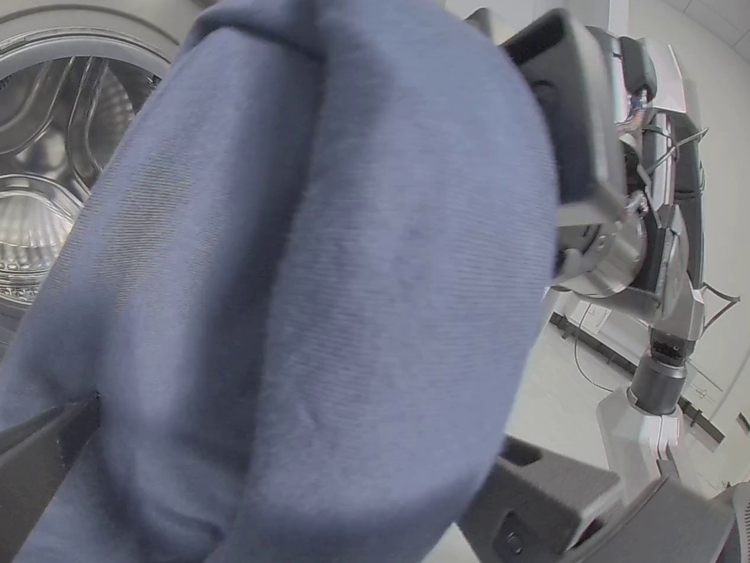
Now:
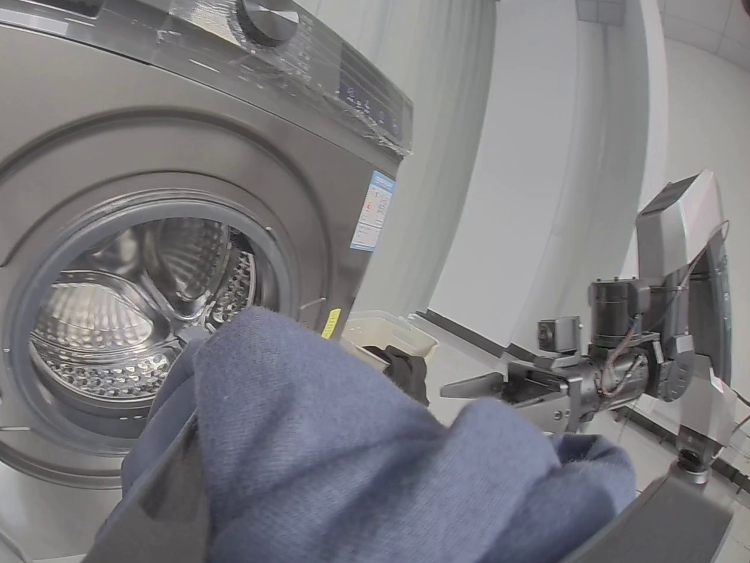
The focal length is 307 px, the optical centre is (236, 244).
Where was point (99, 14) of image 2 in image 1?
out of view
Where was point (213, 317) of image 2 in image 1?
hidden
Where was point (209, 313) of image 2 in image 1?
hidden
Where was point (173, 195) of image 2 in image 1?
[80, 31]
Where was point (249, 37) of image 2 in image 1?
out of view
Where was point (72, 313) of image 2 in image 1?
[1, 227]
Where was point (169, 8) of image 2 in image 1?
out of view
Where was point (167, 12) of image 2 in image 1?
out of view
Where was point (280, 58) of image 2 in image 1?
out of view
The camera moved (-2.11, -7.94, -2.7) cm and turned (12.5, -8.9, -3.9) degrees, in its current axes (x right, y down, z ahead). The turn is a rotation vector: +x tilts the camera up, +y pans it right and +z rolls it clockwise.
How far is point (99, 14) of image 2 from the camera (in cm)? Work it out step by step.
Match in image 1: out of view, so can't triangulate
Depth by eye: about 17.4 cm
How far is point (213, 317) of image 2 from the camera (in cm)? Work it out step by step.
Match in image 1: hidden, so can't triangulate
Depth by eye: about 67.1 cm
